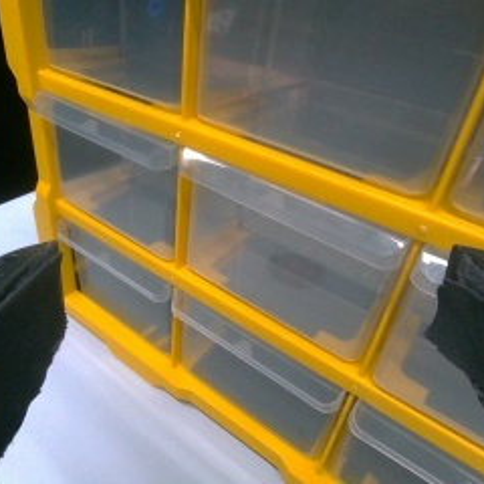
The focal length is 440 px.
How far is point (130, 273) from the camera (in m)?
0.298
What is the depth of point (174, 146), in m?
0.226
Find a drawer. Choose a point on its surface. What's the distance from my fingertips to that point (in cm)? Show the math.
Where the fingertips would meet: at (239, 274), depth: about 11.2 cm
Drawer: at (299, 257), depth: about 21.2 cm
Ahead = object depth - fingertip depth = 21.2 - 11.2 = 10.0 cm
Right of the fingertips: about 3.7 cm
Down from the fingertips: about -0.1 cm
Straight-line distance = sqrt(ahead^2 + right^2 + down^2) = sqrt(10.0^2 + 3.7^2 + (-0.1)^2) = 10.7 cm
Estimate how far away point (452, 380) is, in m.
0.186
